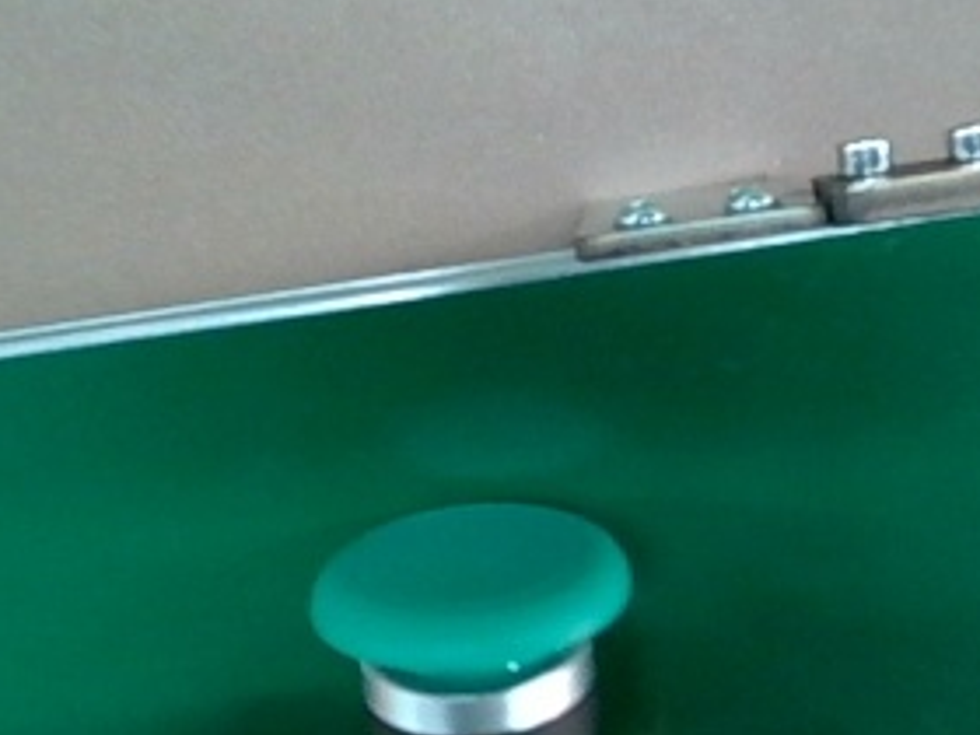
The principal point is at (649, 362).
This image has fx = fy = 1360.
Give me the signed offset of the green button from the camera along each of the axes x right, y forward, z up, in inches.
-1.0, 6.9, -1.2
